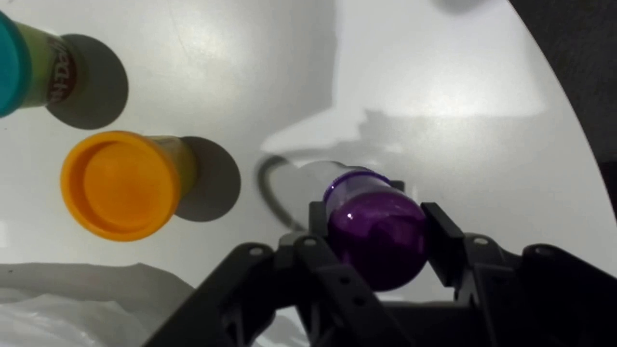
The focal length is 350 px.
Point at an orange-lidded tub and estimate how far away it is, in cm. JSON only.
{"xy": [120, 186], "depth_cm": 16.2}
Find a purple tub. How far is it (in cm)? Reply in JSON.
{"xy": [378, 248], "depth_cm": 14.4}
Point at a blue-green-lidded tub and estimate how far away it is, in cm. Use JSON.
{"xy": [31, 68], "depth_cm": 15.4}
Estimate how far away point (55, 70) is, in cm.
17.2
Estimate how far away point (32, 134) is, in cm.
20.9
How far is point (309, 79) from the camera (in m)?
0.198
